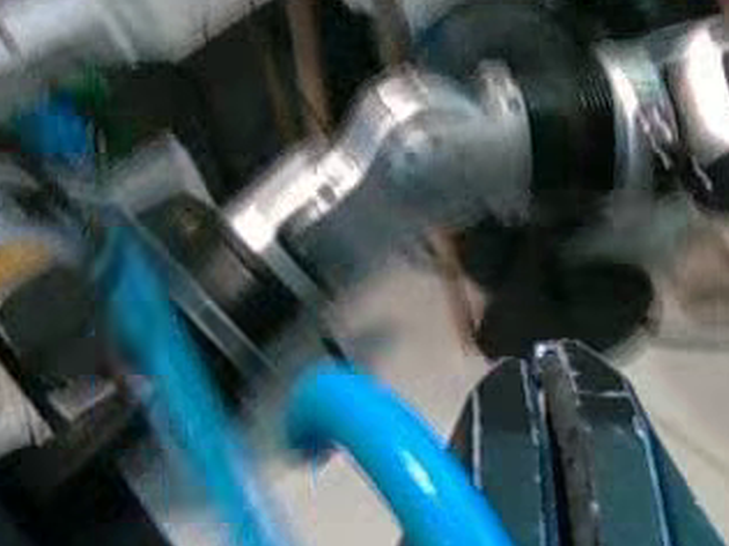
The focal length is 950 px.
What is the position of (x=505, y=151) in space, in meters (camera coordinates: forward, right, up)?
(0.374, 0.057, 0.049)

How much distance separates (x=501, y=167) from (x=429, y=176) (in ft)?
0.108

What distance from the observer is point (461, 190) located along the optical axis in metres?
0.371

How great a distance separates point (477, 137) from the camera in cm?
36.7

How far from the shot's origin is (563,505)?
3.05 inches

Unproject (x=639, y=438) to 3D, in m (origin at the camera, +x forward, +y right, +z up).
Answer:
(0.082, 0.025, -0.015)

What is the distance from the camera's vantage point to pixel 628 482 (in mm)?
77

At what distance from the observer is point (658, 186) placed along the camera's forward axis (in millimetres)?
390

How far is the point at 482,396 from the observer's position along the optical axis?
3.67 inches

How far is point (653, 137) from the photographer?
0.382m

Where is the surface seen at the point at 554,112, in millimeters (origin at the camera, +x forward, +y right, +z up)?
(381, 79, 67)

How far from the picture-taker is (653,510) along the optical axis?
75 mm

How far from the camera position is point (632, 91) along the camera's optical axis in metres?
0.384
